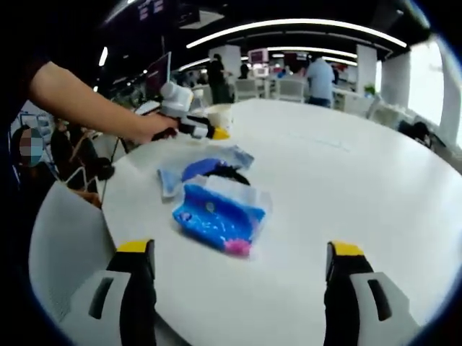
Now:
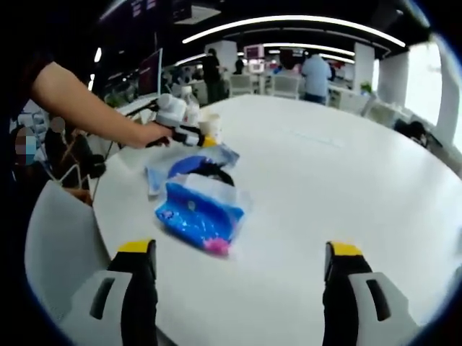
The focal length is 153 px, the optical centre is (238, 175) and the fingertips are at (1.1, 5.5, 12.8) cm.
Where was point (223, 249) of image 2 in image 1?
[244, 250]
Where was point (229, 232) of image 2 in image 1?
[250, 233]
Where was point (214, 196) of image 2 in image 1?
[235, 197]
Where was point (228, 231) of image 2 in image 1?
[248, 231]
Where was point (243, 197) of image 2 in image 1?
[263, 198]
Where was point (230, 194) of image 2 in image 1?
[250, 195]
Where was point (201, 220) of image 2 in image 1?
[221, 222]
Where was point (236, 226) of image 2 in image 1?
[257, 227]
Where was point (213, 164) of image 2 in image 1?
[228, 167]
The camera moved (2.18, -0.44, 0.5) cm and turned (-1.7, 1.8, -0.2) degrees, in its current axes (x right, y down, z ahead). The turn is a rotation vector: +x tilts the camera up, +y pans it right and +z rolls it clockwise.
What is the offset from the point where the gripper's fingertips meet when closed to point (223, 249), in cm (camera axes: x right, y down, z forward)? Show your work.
Match in image 1: (244, 250)
Lens distortion: too large to triangulate
Depth by eye ≈ 18.3 cm
Right of the camera ≈ -1.9 cm
Down from the camera ≈ 9.8 cm
Offset = (right, down, depth) − fingertips = (-1.9, 9.8, 18.3) − (1.1, 5.5, 12.8) = (-3.0, 4.3, 5.5) cm
Between the fingers? no
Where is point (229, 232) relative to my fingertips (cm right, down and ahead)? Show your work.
Match in image 1: (250, 233)
Lens distortion: small
Corrected for the turn = (250, 233) rotated by (1.7, -1.8, 0.2) degrees = (245, 228)
Parallax in x = 245 − 229 = 16 px
Pixels from centre = 245 − 238 = 7 px
Depth = (focal length × move right − pixels from centre × move ahead) ÷ parallax = (153 × 2.18 − 7 × 0.5) ÷ 16 = (333.54 − 3.5) ÷ 16 = 330.04 ÷ 16 = 20.6 cm
Right of the camera ≈ -1.2 cm
Down from the camera ≈ 8.1 cm
Offset = (right, down, depth) − fingertips = (-1.2, 8.1, 20.6) − (1.1, 5.5, 12.8) = (-2.3, 2.6, 7.8) cm
Between the fingers? no
